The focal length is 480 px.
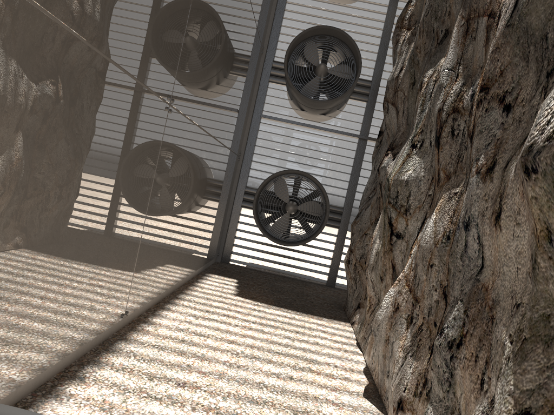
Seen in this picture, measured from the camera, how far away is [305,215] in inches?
446

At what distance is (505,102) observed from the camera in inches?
133

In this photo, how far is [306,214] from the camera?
11383 mm

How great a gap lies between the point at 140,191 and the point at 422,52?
4382mm

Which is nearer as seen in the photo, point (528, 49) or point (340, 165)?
point (528, 49)

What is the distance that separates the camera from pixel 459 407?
10.7 ft

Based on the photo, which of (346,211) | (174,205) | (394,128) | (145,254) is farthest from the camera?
(346,211)

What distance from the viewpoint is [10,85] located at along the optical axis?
2.50 meters

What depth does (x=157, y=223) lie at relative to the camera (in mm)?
5719

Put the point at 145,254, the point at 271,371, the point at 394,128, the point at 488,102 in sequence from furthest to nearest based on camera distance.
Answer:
the point at 394,128 > the point at 145,254 > the point at 271,371 > the point at 488,102

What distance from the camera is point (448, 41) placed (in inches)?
233

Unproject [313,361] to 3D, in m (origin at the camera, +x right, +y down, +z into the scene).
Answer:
(0.43, 1.81, 5.63)

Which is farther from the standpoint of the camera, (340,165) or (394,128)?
(340,165)

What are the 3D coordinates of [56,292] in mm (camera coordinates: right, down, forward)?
(-1623, 627, 3533)

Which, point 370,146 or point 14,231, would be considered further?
point 370,146

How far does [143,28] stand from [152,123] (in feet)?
3.33

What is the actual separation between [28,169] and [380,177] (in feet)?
19.0

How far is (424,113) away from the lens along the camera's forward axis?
5.69 meters

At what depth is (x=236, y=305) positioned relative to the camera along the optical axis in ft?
24.6

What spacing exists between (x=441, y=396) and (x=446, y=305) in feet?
2.36

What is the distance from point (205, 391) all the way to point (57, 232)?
75.0 inches

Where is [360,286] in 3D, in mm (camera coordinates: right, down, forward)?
(1414, 1349, 8167)

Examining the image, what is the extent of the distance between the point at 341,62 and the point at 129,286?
778 centimetres
